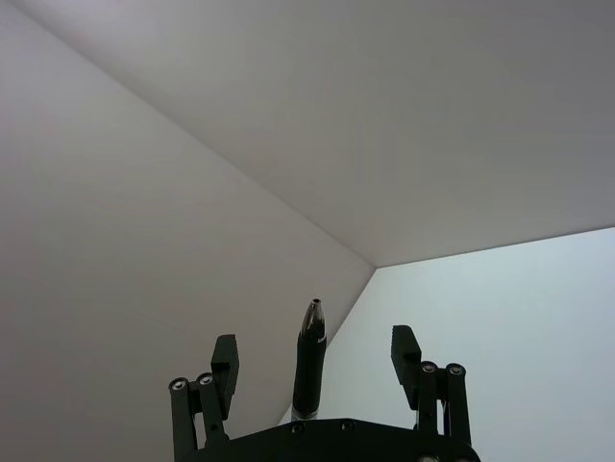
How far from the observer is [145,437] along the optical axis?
67.8cm

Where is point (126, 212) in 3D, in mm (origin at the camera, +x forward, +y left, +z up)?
(722, 346, 37)

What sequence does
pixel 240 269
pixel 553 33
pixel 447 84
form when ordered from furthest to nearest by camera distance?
pixel 240 269 > pixel 447 84 > pixel 553 33

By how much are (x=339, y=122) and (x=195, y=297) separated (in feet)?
1.46

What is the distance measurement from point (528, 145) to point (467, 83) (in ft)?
0.29

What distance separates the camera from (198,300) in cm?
73.8

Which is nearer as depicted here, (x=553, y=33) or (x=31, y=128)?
(x=553, y=33)

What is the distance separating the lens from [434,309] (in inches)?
21.37

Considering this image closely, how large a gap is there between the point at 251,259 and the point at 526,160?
1.760 ft

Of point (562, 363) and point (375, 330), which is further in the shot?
point (375, 330)

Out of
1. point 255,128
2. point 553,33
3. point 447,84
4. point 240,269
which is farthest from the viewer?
point 240,269

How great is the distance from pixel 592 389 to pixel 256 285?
584 millimetres

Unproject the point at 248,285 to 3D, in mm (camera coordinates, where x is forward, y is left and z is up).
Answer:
(770, 120, -109)

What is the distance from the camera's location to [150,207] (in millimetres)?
735

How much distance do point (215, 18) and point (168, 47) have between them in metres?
0.14

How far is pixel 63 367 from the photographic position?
0.65m

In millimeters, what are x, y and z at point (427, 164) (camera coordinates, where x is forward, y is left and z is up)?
(473, -150, 84)

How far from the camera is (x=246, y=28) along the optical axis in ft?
1.48

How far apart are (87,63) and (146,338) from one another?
553mm

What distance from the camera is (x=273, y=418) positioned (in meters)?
0.76

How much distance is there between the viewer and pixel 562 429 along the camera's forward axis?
0.971 feet

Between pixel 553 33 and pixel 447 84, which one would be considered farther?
pixel 447 84

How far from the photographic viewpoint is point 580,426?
0.939 feet
